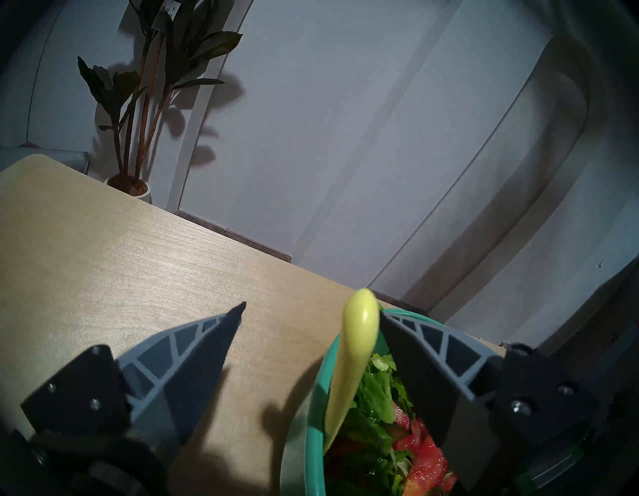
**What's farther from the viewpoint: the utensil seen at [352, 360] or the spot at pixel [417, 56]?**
The spot at pixel [417, 56] is the farther one.

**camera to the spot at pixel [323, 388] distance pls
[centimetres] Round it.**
The spot at pixel [323, 388] sits about 12cm away.

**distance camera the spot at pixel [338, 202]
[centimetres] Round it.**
Approximately 130cm.

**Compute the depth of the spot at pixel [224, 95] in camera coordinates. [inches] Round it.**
45in from the camera.

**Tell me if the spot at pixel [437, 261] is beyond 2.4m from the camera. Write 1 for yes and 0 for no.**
0

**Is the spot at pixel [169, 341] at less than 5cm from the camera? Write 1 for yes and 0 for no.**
0

